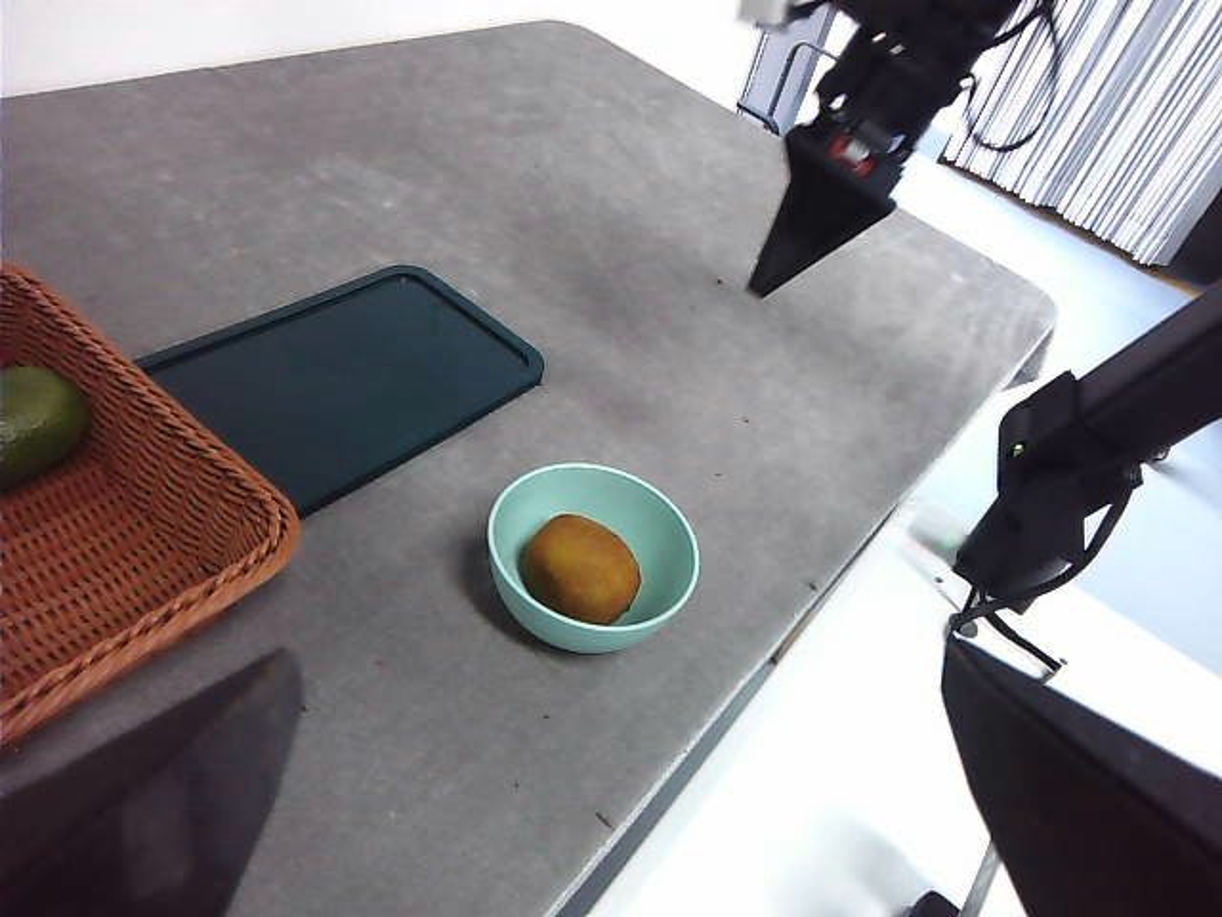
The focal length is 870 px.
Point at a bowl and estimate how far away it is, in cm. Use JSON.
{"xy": [596, 491], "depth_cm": 53.2}
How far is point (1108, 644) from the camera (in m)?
0.604
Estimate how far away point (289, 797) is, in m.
0.399
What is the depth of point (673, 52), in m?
1.476
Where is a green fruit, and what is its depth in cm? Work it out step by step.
Position in the image: (44, 409)
Endpoints: (44, 369), (44, 469)
Size in pixels = 469 − 369 = 100 px
True size ≈ 5.3 cm
Depth = focal length × true size / size in pixels = 870 × 5.3 / 100 = 46.1 cm
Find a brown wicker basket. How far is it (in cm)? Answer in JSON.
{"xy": [155, 526], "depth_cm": 46.9}
